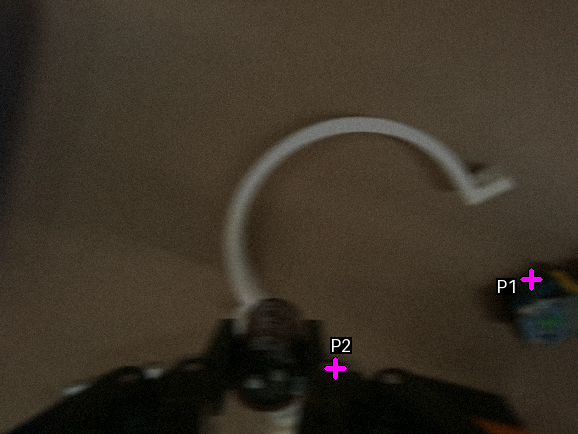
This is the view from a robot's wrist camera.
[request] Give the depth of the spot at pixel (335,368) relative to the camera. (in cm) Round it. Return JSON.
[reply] {"value_cm": 12}
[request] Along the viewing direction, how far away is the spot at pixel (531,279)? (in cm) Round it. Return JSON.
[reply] {"value_cm": 24}
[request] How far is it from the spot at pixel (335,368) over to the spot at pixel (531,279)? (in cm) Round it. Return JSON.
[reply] {"value_cm": 19}
